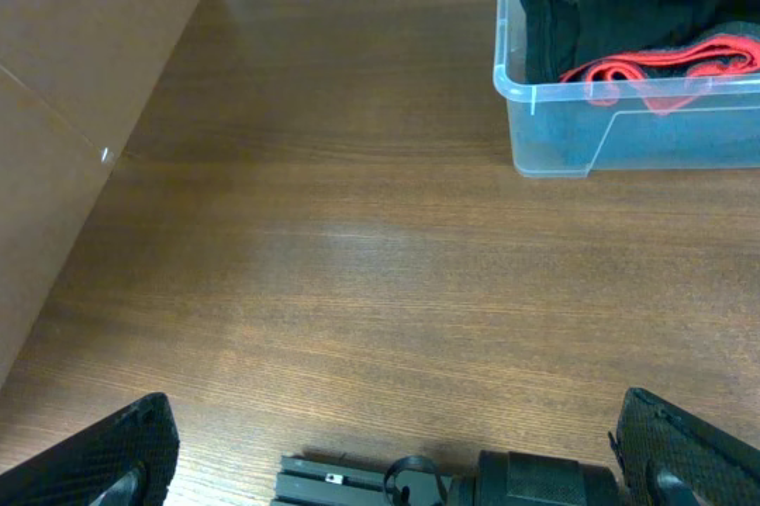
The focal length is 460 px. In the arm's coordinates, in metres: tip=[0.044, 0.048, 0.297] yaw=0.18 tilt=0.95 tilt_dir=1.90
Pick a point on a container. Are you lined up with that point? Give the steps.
Container: at (710, 134)
Going straight down, the gripper lands at: (472, 471)
Gap right in the picture ≈ 0.220 m
Gap up in the picture ≈ 0.259 m
Picture right, in the arm's axes = (cos(yaw), sin(yaw)) = (cos(0.18), sin(0.18)) = (0.984, 0.179)
Picture up, in the arm's axes = (-sin(yaw), cos(yaw)) = (-0.179, 0.984)
Move = gap right × picture right + gap up × picture up = 0.220 × (0.984, 0.179) + 0.259 × (-0.179, 0.984) = (0.170, 0.294) m
New position = tip + move = (0.044, 0.048) + (0.170, 0.294) = (0.214, 0.342) m
Distance to move = √(0.170² + 0.294²) = 0.340 m
Lined up (within 0.02 m)? 0.340 ≥ 0.02, so no
